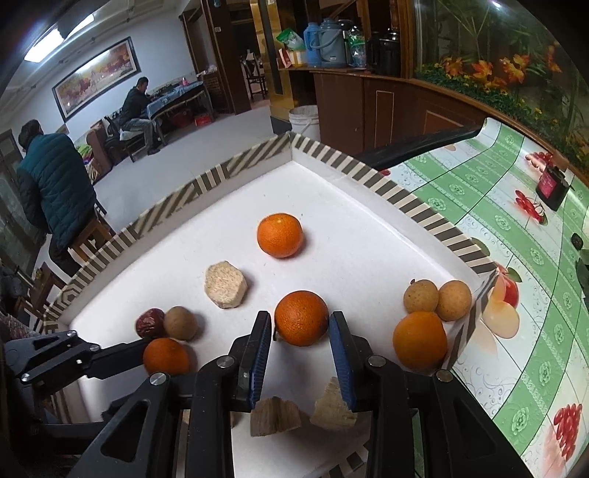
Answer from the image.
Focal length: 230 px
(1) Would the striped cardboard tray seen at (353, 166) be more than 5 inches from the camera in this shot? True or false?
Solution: true
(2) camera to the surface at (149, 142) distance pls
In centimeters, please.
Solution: 247.4 centimeters
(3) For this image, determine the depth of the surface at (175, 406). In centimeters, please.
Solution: 6.1 centimeters
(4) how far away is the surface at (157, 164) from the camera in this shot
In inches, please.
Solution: 89.2 inches
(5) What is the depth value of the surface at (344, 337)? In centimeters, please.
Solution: 9.2 centimeters
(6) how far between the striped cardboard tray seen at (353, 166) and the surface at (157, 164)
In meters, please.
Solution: 2.976 meters
